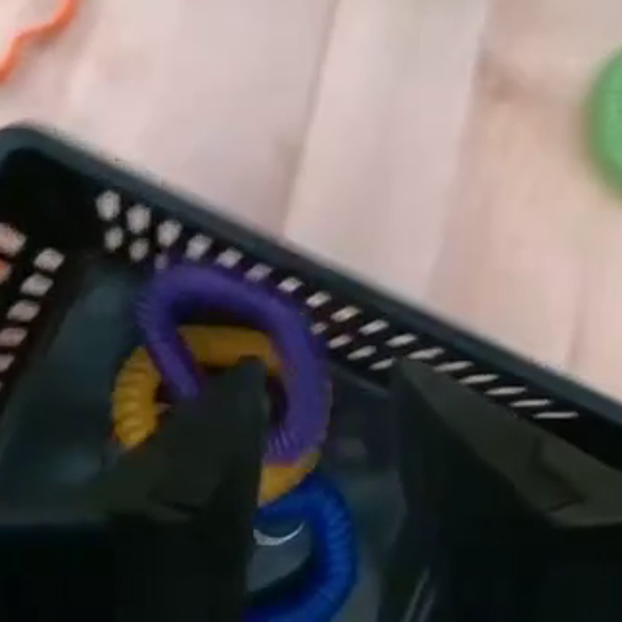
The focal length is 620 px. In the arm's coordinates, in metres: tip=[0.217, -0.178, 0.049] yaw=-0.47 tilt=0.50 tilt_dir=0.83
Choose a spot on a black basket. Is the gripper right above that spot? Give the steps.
Black basket: at (325, 296)
Where the gripper would land: (301, 385)
Offset right in the image ≈ 0.004 m
Offset up in the image ≈ 0.019 m
Image right, in the arm's axes = (cos(yaw), sin(yaw)) = (cos(-0.47), sin(-0.47)) = (0.892, -0.453)
Image up, in the arm's axes = (-sin(yaw), cos(yaw)) = (0.453, 0.892)
Move = offset right × image right + offset up × image up = 0.004 × (0.892, -0.453) + 0.019 × (0.453, 0.892) = (0.012, 0.015) m
New position = tip + move = (0.217, -0.178) + (0.012, 0.015) = (0.229, -0.163) m
Distance to move = √(0.012² + 0.015²) = 0.019 m
Lined up (within 0.02 m)? 0.019 < 0.02, so yes
